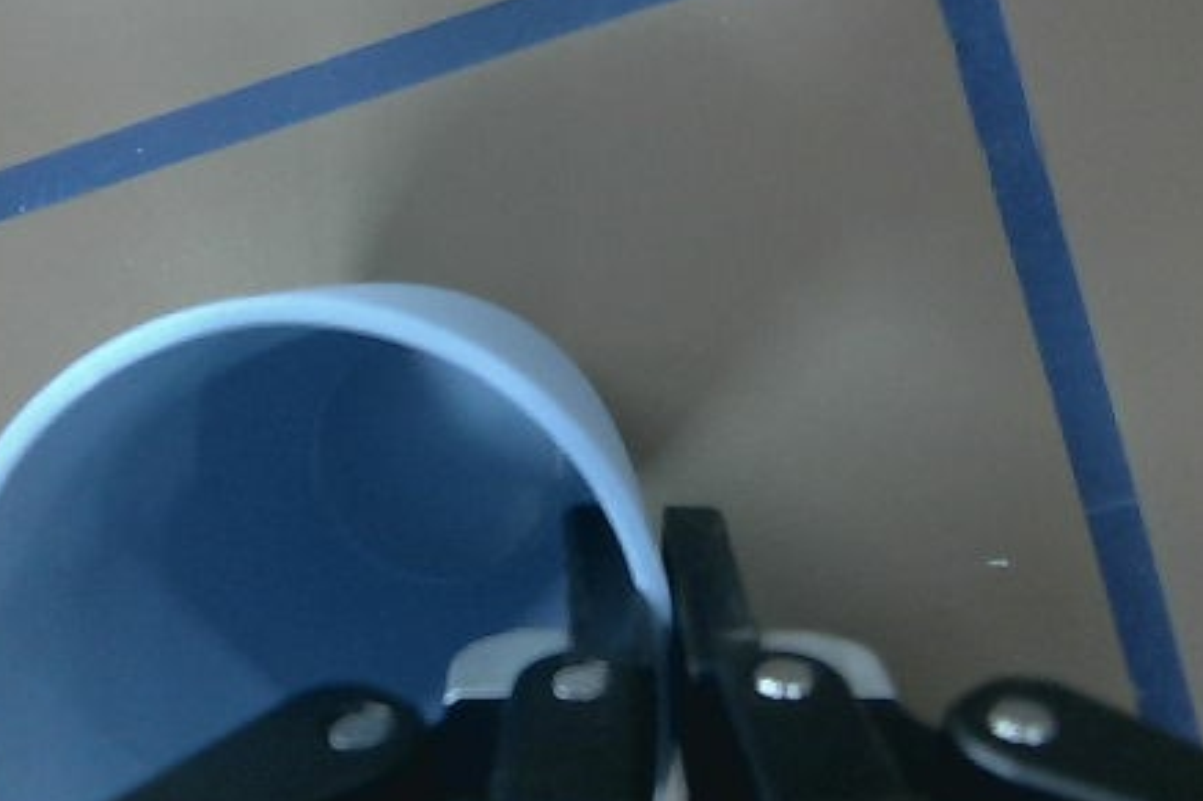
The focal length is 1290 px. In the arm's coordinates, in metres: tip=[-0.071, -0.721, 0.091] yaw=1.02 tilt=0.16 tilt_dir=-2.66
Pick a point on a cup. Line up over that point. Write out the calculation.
Cup: pixel (268, 499)
Going straight down, the gripper lands at: (648, 588)
Offset right in the image ≈ -0.069 m
Offset up in the image ≈ -0.006 m, after correcting for the viewing angle (in raw pixels, the point is above the landing spot)
Image right, in the arm's axes = (cos(yaw), sin(yaw)) = (cos(1.02), sin(1.02)) = (0.523, 0.852)
Image up, in the arm's axes = (-sin(yaw), cos(yaw)) = (-0.852, 0.523)
Move = offset right · image right + offset up · image up = -0.069 · (0.523, 0.852) + (-0.006) · (-0.852, 0.523) = (-0.031, -0.062) m
Goal = tip + move = (-0.071, -0.721) + (-0.031, -0.062) = (-0.102, -0.783) m
Length of the move = √((-0.031)² + (-0.062)²) = 0.069 m
Already lined up (within 0.02 m)? 0.069 ≥ 0.02, so no
